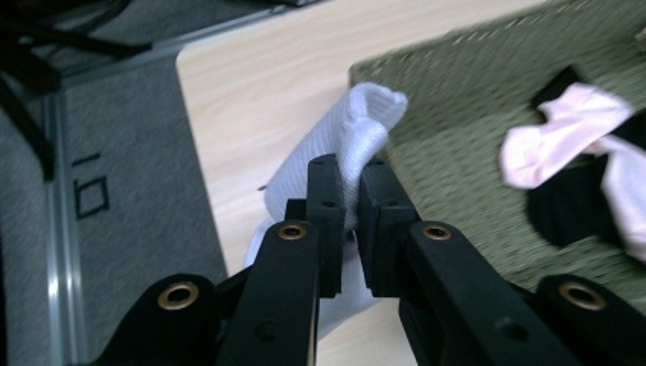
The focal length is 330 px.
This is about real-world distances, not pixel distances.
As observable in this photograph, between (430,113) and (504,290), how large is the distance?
0.362m

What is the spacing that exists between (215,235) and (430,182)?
0.805 metres

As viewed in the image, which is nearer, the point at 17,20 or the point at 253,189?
the point at 253,189

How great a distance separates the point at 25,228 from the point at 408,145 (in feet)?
4.103

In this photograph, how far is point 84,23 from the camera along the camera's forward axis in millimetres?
1303

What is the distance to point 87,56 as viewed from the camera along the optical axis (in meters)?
1.259

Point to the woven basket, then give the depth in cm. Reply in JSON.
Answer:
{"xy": [471, 98], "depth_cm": 39.6}

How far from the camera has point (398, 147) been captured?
0.382 metres

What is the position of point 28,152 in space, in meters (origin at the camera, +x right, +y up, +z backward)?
(-1.015, 0.103, -1.128)

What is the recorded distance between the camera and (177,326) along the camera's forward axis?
54 millimetres

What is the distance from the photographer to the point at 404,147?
382mm

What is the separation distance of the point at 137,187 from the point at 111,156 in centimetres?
15.8

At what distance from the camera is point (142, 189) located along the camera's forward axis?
1.070 metres

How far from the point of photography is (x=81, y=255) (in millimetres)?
1014

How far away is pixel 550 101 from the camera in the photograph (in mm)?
378

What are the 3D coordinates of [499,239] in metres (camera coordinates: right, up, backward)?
(0.185, -0.058, -0.346)

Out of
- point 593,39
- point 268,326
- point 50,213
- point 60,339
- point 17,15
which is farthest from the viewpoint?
point 17,15

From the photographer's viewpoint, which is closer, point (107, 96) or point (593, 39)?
point (593, 39)
